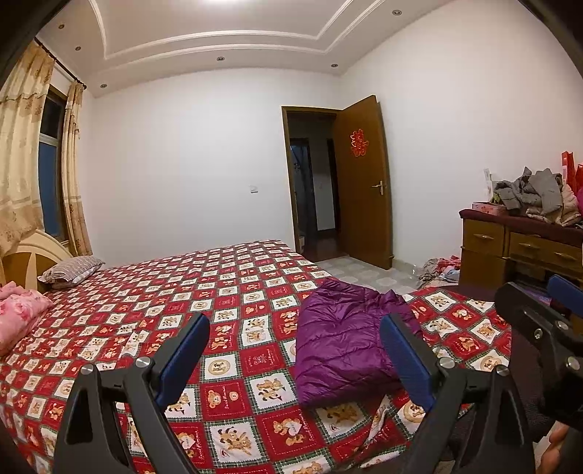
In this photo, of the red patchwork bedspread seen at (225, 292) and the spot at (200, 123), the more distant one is the spot at (200, 123).
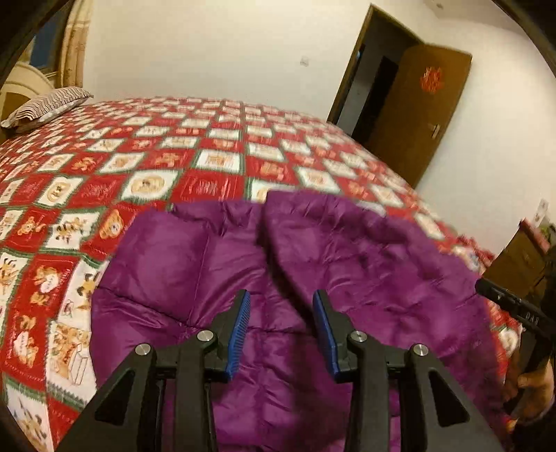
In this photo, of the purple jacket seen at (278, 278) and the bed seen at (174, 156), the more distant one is the bed.
